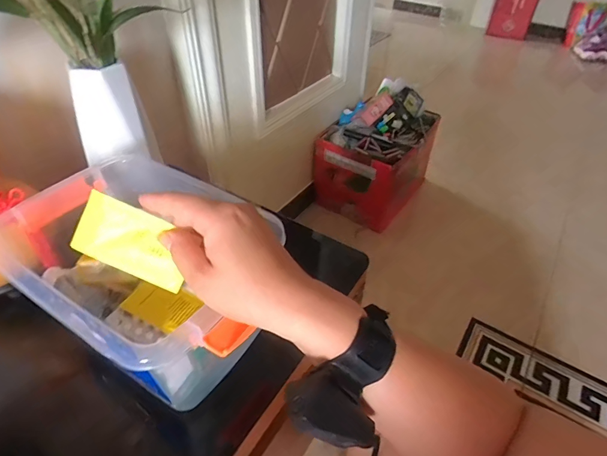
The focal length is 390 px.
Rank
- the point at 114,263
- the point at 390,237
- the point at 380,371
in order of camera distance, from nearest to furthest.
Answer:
the point at 380,371
the point at 114,263
the point at 390,237

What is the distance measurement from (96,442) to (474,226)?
1048mm

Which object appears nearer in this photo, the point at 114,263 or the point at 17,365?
the point at 114,263

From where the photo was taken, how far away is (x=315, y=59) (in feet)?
3.712

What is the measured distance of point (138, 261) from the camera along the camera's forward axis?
305 mm

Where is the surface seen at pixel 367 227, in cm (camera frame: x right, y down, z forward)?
(22.2, -0.1, 134.7)

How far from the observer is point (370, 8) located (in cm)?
127.2

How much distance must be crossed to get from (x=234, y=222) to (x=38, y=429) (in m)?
0.545

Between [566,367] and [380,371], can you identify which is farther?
[566,367]

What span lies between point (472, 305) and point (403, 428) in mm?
1059

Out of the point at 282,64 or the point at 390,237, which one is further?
the point at 390,237

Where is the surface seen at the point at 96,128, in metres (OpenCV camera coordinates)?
(-0.289, -0.139, 0.541)

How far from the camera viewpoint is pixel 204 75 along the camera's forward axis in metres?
0.739

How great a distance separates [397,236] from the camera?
132.1 centimetres

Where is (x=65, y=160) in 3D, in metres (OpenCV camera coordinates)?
(-0.363, -0.103, 0.589)

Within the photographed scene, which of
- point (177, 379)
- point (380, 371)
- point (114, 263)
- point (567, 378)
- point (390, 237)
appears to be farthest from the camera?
point (390, 237)

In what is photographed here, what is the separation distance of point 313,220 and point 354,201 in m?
0.207

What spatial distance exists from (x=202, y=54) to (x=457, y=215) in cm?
84.1

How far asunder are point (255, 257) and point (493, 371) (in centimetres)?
91.8

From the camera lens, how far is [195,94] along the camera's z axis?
2.452 feet

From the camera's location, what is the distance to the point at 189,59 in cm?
70.6

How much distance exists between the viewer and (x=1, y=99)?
52.1cm

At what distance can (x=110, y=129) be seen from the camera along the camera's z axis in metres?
0.543
